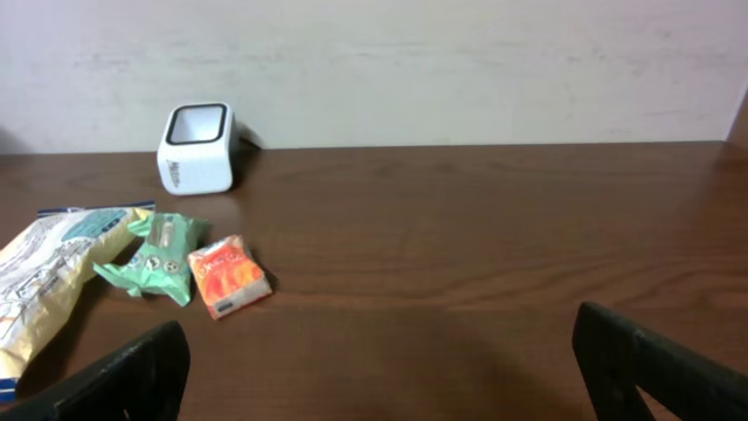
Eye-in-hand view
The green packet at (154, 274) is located 296 millimetres from the end effector's fingertips.
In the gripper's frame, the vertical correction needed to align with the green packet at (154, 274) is 115 millimetres down.
